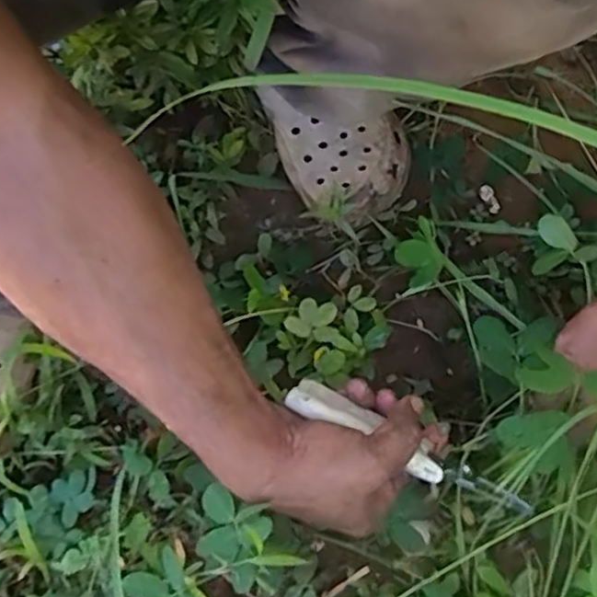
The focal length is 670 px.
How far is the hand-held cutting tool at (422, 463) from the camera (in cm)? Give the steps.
Edge pixels: (292, 388), (526, 515)
Physical size across the view ≈ 16.1 cm
Size in pixels = √((526 − 292)² + (515 − 388)²) = 266 px
Distance = focal length × physical size / size in pixels = 670 × 16.1 / 266 = 40.6 cm
